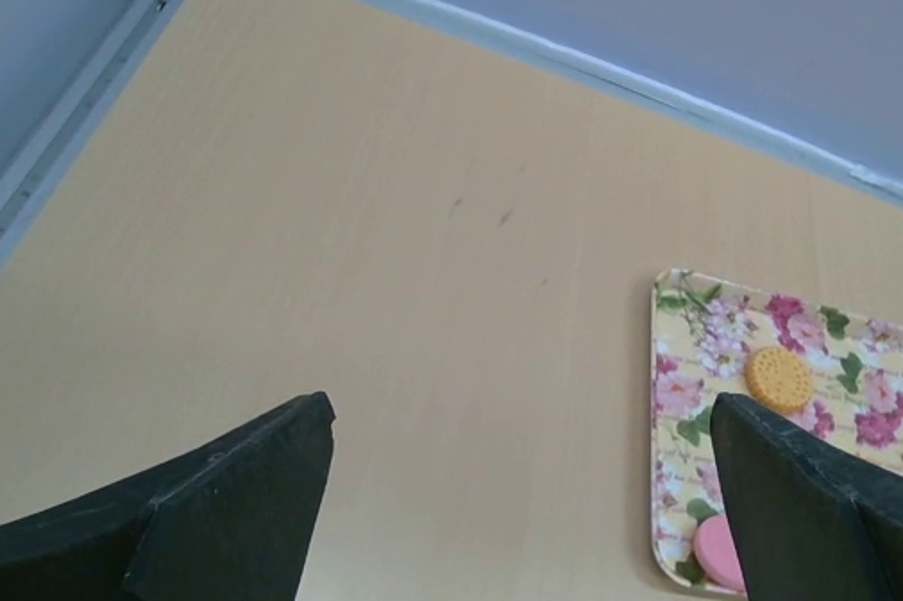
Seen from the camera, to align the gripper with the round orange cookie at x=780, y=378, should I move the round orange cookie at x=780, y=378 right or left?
left
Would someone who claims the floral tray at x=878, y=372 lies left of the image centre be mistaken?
yes
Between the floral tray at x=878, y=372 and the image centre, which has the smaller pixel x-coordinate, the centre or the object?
the centre
